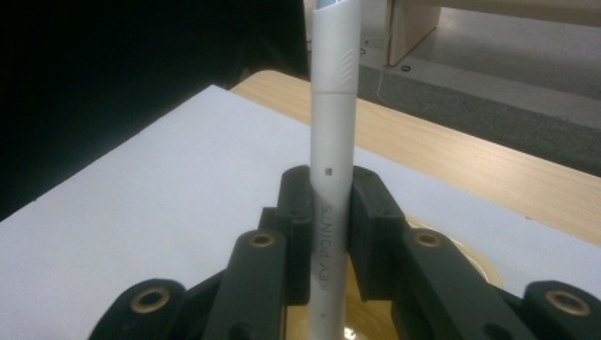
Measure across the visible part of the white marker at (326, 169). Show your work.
True size ~ 1.2 cm
Opposite edges: (309, 169), (351, 170)
Size in the image = sqrt((351 - 309)**2 + (170 - 169)**2) = 42 px
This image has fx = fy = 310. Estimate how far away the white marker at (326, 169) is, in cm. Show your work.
Distance from the camera = focal length * true size / size in the image = 310 * 1.2 / 42 = 8.9 cm
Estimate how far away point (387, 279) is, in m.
0.076
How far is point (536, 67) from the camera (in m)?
1.525
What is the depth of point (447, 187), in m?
0.273
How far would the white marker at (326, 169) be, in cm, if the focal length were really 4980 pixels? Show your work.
Distance from the camera = focal length * true size / size in the image = 4980 * 1.2 / 42 = 142.3 cm
